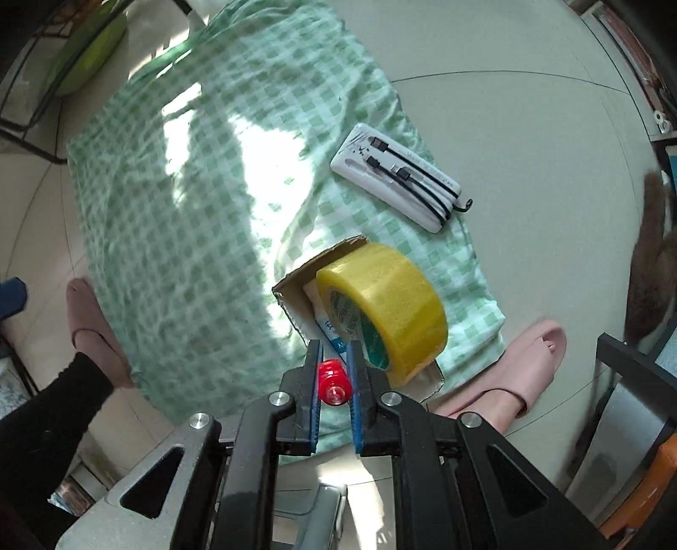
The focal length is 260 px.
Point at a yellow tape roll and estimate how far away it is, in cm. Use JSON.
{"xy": [379, 300], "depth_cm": 15.3}
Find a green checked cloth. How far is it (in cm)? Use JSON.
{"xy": [207, 190], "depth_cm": 29.1}
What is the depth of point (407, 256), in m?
0.284
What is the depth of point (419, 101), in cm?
25.2
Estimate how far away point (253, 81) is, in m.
0.254
